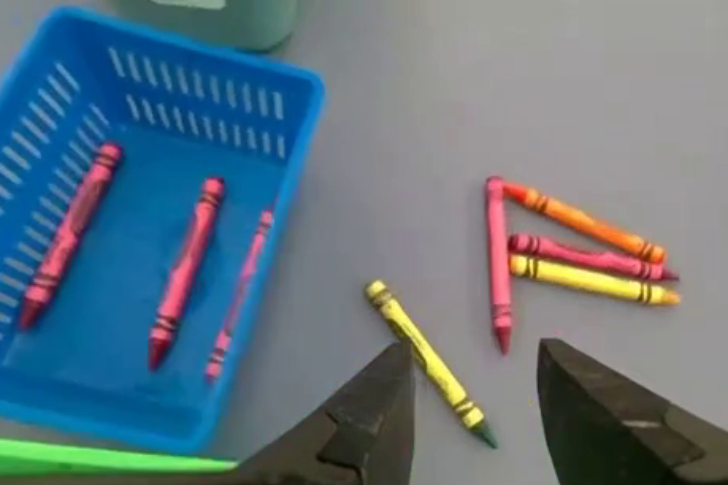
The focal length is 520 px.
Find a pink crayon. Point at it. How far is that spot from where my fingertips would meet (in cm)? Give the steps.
Where the fingertips would meet: pixel (472, 371), depth ≈ 10.9 cm
Pink crayon: pixel (527, 244), depth ≈ 25.5 cm
Ahead = object depth - fingertip depth = 25.5 - 10.9 = 14.6 cm
Right of the fingertips ≈ 4.1 cm
Down from the fingertips ≈ -3.7 cm
Total distance = √(ahead² + right² + down²) = √(14.6² + 4.1² + (-3.7)²) = 15.6 cm
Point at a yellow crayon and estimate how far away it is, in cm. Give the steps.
Position in the image: (383, 300)
Edges: (370, 283), (495, 447)
Size in the image = √((495 - 370)² + (447 - 283)²) = 206 px
Actual size ≈ 9.1 cm
Depth = focal length × actual size / size in the image = 520 × 9.1 / 206 = 23.0 cm
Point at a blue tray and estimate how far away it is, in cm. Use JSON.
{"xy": [206, 110], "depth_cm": 23.2}
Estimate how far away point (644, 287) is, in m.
0.26
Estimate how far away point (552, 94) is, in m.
0.30
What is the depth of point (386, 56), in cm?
29.0
